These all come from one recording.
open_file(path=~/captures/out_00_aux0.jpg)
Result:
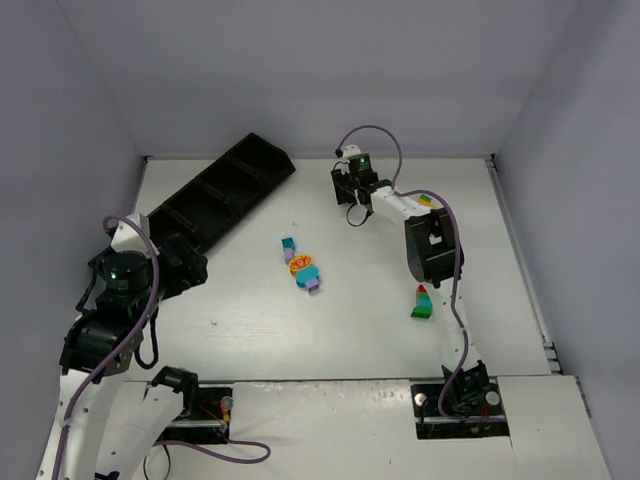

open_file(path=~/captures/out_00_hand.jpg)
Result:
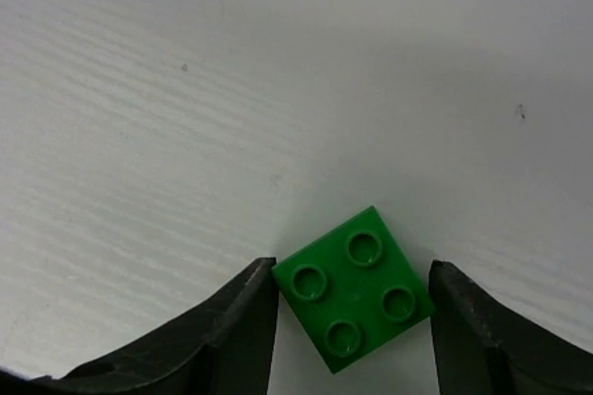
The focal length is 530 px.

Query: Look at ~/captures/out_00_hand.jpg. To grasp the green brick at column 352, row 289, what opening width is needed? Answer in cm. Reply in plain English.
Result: Something like 3.2 centimetres.
